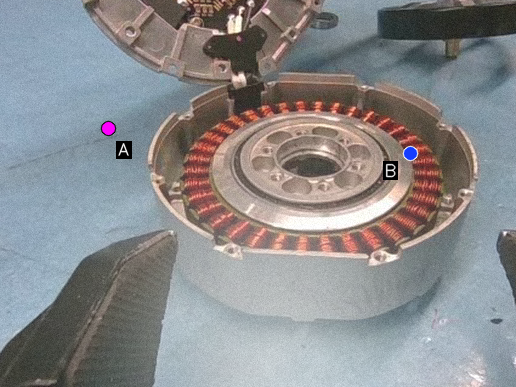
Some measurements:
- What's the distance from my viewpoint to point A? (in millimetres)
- about 211 mm
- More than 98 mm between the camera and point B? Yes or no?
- yes
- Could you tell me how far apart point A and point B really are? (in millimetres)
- about 130 mm
